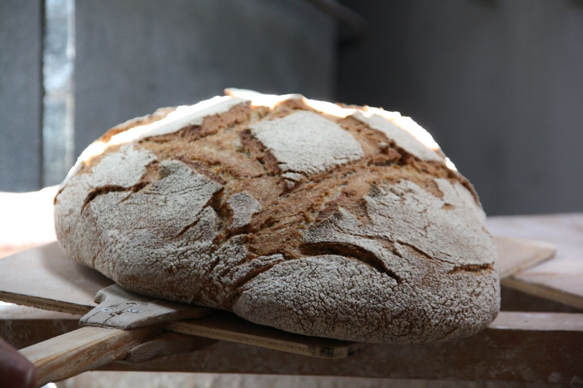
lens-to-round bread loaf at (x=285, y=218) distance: 526mm.
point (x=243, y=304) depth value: 501mm.
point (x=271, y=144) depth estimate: 561mm.
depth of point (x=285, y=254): 510mm.
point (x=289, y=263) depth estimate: 503mm.
